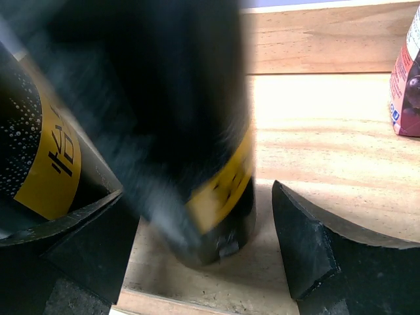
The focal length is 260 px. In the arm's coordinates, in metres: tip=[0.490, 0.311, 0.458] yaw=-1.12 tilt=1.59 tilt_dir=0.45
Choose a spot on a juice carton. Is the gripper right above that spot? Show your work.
Juice carton: pixel (407, 86)
Spot straight below the gripper: (210, 200)
Error right in the image ≈ 0.125 m
Error up in the image ≈ 0.050 m
Image right, in the arm's axes = (cos(yaw), sin(yaw)) = (cos(-1.12), sin(-1.12)) = (0.436, -0.900)
Image up, in the arm's axes = (-sin(yaw), cos(yaw)) = (0.900, 0.436)
Move = error right × image right + error up × image up = 0.125 × (0.436, -0.900) + 0.050 × (0.900, 0.436) = (0.100, -0.091) m
Target = tip + move = (0.490, 0.311) + (0.100, -0.091) = (0.590, 0.220) m
Distance to move = √(0.100² + (-0.091)²) = 0.135 m
Lined up (within 0.02 m)? 0.135 ≥ 0.02, so no
